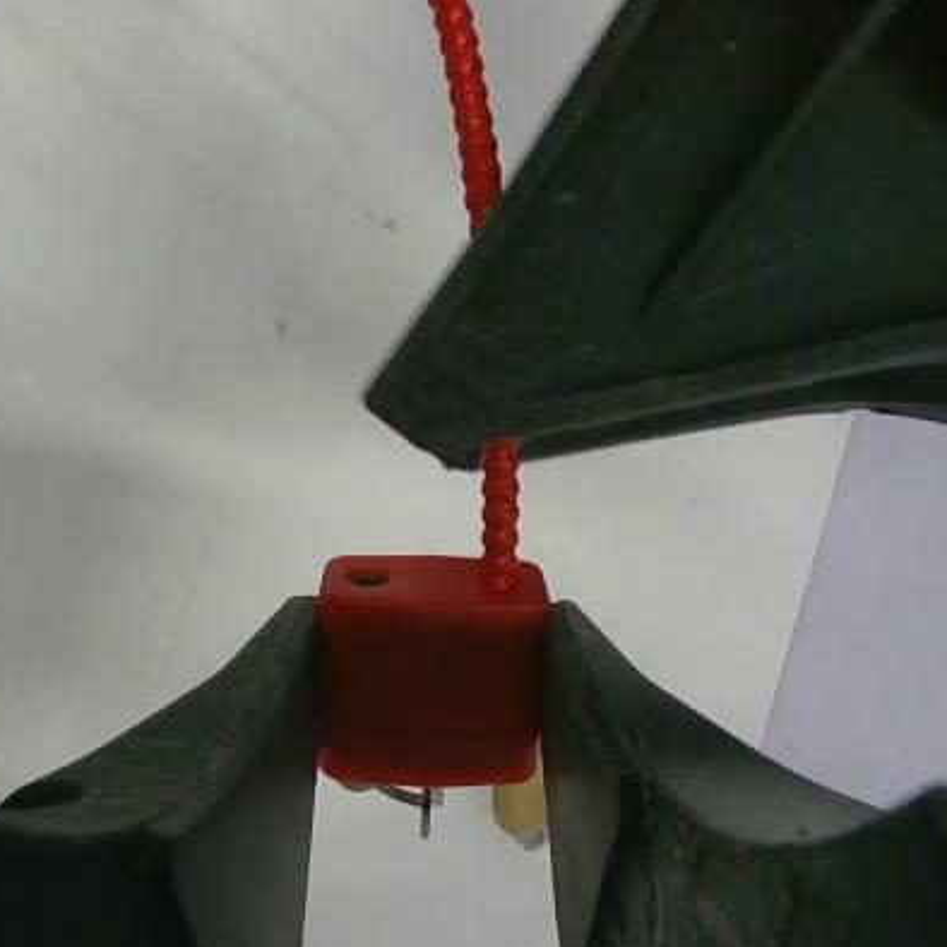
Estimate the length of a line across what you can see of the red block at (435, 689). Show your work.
Physical size ≈ 3.3 cm
Endpoints: (435, 558), (435, 784)
Size in the image = 784 - 558 = 226 px
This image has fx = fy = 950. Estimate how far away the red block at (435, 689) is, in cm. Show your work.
Depth = focal length × physical size / size in the image = 950 × 3.3 / 226 = 13.9 cm
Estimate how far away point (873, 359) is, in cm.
10.8
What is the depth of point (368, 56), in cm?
32.8
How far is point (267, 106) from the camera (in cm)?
30.4
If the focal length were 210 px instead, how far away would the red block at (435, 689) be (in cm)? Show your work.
Depth = focal length × physical size / size in the image = 210 × 3.3 / 226 = 3.1 cm
